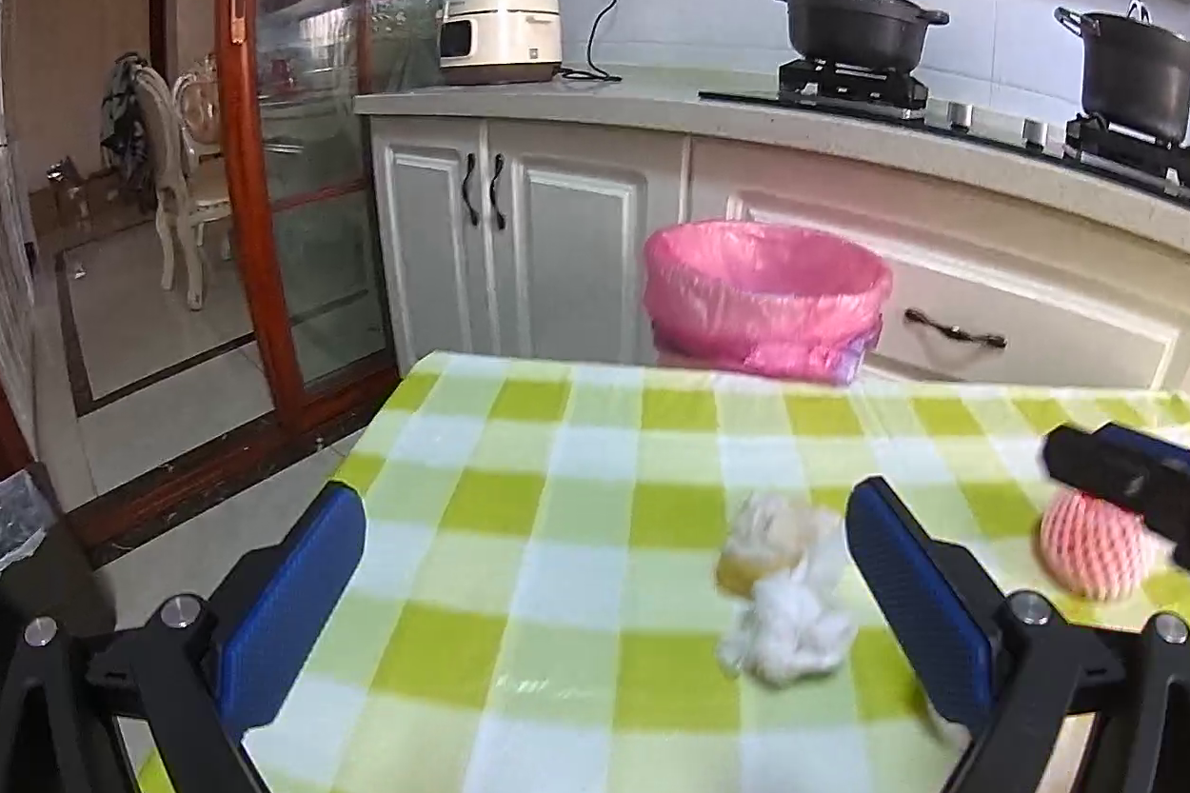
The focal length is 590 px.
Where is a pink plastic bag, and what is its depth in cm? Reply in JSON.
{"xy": [738, 295], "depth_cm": 46.6}
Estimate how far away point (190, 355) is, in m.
1.687
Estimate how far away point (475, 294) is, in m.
1.101
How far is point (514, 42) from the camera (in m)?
1.150
